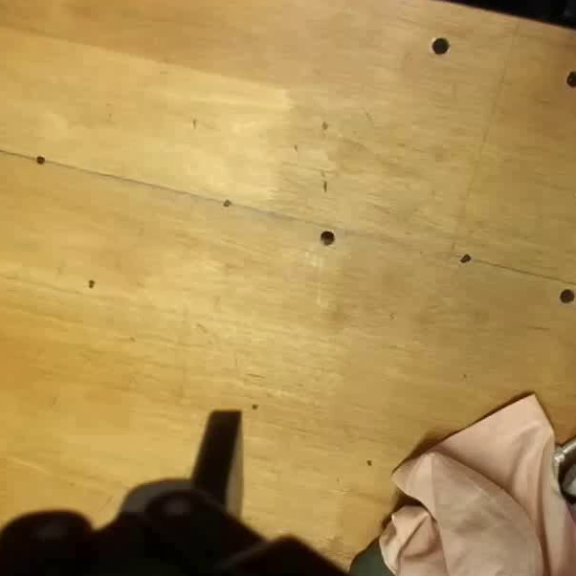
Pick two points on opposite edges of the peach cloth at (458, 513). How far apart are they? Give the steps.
Real size ≈ 12.6 cm
Endpoints: (383, 531), (559, 491)
Size in pixels = sqrt((559 - 383)^2 + (531 - 491)^2) = 180 px
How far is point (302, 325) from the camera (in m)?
0.487
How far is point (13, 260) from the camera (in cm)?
49.9
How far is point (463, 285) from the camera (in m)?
0.463
